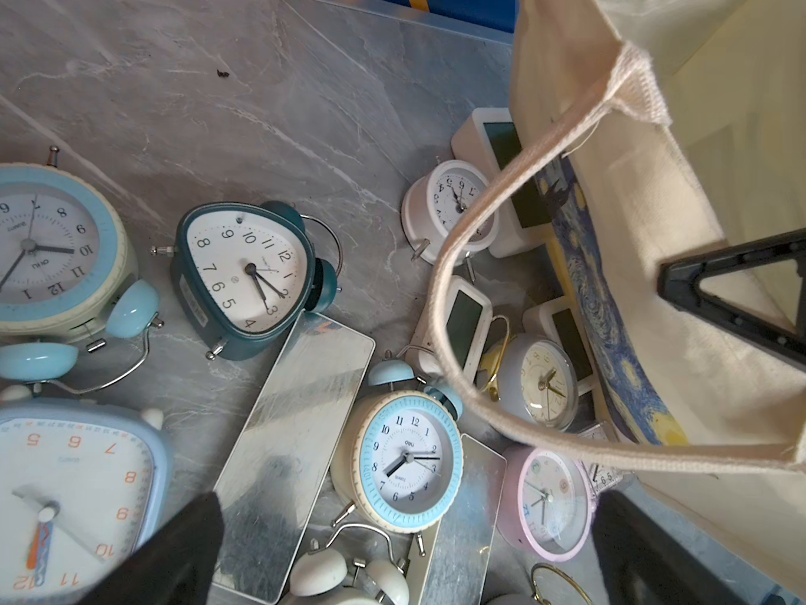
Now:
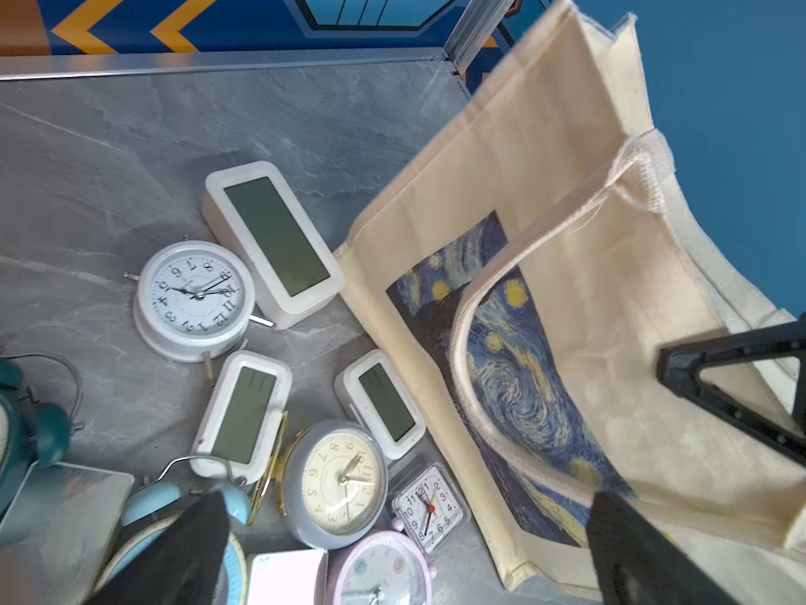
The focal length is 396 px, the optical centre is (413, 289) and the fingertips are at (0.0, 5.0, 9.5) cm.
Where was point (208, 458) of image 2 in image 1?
[430, 354]
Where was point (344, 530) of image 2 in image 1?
[540, 426]
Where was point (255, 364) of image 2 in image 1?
[467, 290]
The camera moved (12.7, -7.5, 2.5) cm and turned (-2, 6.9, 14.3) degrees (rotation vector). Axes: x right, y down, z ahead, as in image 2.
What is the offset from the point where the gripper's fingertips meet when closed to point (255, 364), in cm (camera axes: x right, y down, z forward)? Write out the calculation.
Match in image 1: (467, 290)
Lens distortion: small
With the camera's turn undone = (467, 290) rotated by (2, -6.9, -14.3) degrees = (416, 269)
Disparity in x = 416 - 255 = 161 px
Pixels from centre = 416 - 413 = 3 px
Depth = (focal length * move right - pixels from centre * move ahead) / disparity = (396 * 12.7 - 3 * 2.5) / 161 = (5029.2 - 7.5) / 161 = 5021.7 / 161 = 31.2 cm
Right of the camera: about -12.4 cm
Down from the camera: about 5.5 cm
Offset = (right, down, depth) - fingertips = (-12.4, 5.5, 31.2) - (0.0, 5.0, 9.5) = (-12.4, 0.5, 21.7) cm
Would the fingertips close on that exact spot? no
